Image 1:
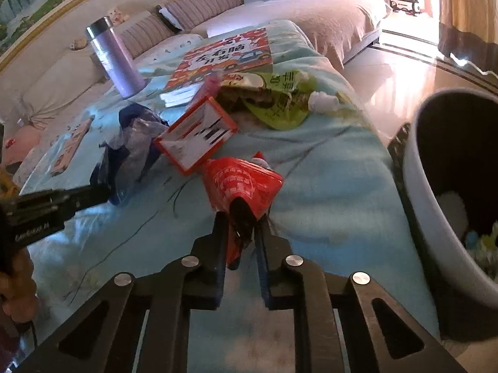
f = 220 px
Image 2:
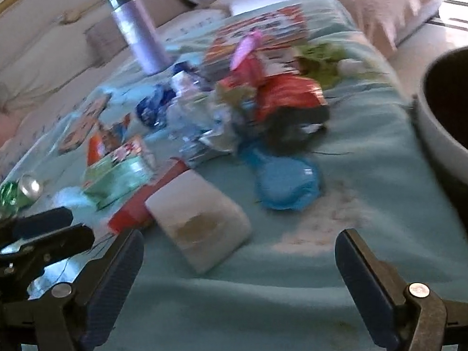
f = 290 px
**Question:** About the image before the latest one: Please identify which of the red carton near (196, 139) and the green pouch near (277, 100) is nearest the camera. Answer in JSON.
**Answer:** {"estimate": "red carton"}

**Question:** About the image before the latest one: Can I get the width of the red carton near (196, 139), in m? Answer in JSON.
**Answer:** {"estimate_m": 0.060}

